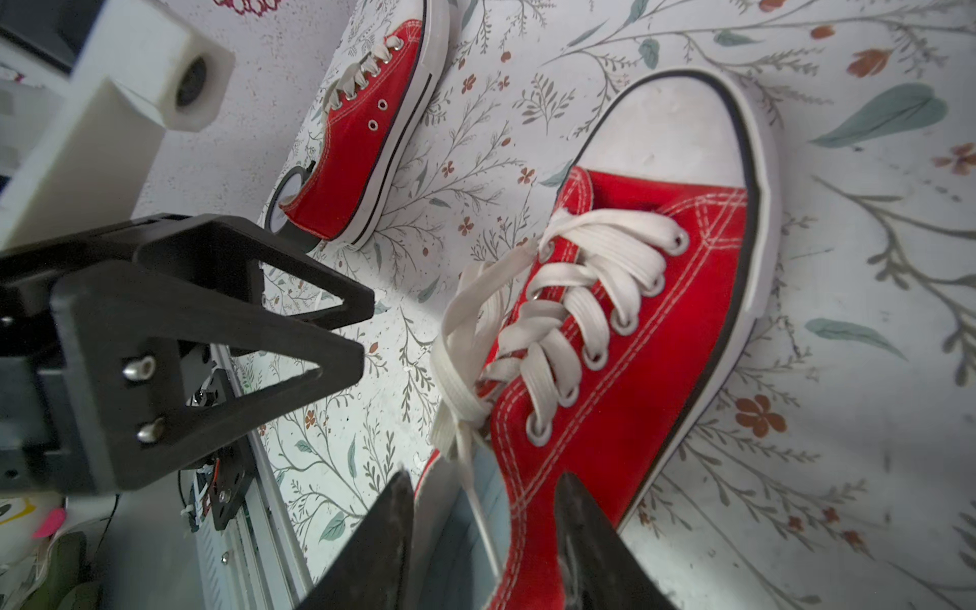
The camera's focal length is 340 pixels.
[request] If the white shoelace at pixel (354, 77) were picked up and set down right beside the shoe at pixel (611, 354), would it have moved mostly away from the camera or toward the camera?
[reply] toward the camera
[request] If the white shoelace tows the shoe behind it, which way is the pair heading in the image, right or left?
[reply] left
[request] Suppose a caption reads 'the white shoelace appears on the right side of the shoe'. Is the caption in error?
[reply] yes
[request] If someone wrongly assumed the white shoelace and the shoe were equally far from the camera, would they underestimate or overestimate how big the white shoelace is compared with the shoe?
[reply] underestimate
